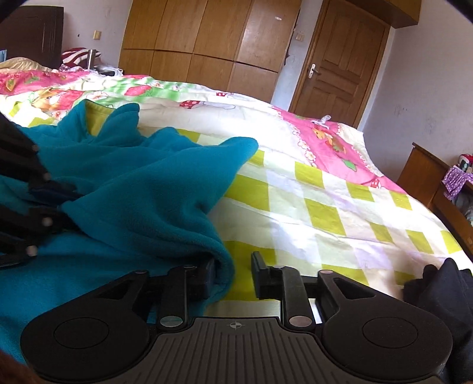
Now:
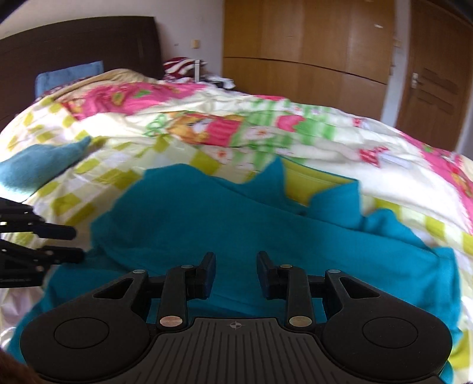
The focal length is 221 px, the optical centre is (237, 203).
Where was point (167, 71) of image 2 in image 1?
[63, 61]
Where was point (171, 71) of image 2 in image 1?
[66, 61]
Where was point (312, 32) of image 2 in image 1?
[209, 24]
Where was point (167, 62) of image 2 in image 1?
[66, 52]
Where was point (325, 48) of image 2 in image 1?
[220, 39]
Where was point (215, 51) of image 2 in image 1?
[116, 43]
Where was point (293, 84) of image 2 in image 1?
[184, 74]
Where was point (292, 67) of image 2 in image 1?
[184, 58]
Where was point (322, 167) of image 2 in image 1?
hidden
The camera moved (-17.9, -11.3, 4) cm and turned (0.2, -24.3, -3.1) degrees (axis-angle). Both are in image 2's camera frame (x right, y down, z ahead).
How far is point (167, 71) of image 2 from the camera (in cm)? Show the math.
Same point in image 1: (63, 61)
Lens distortion: too large to triangulate
Depth by eye ≈ 128.0 cm
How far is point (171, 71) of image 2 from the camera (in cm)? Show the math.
Same point in image 1: (66, 61)
Lens distortion: too large to triangulate
Depth by eye ≈ 128.6 cm
